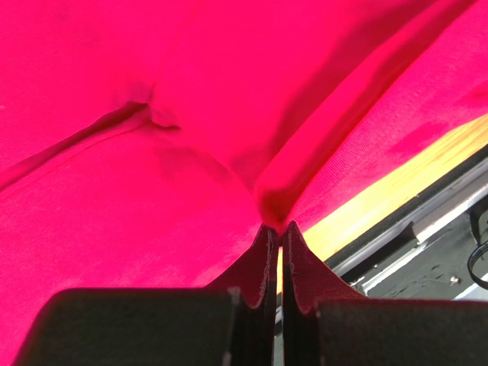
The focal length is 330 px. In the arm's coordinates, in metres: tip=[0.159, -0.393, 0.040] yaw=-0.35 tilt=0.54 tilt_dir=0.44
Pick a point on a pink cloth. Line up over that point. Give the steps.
Pink cloth: pixel (299, 92)
Where the gripper would land: (262, 201)
Gap right in the image ≈ 0.014 m
Gap up in the image ≈ 0.056 m
Image right, in the arm's axes = (cos(yaw), sin(yaw)) = (cos(-0.35), sin(-0.35)) = (0.939, -0.343)
Image up, in the arm's axes = (-sin(yaw), cos(yaw)) = (0.343, 0.939)
Move = gap right · image right + gap up · image up = 0.014 · (0.939, -0.343) + 0.056 · (0.343, 0.939) = (0.032, 0.048) m
New position = tip + move = (0.159, -0.393) + (0.032, 0.048) = (0.191, -0.345) m
Length of the move = √(0.032² + 0.048²) = 0.058 m
Lined up to begin with (within 0.02 m)? 0.058 ≥ 0.02, so no
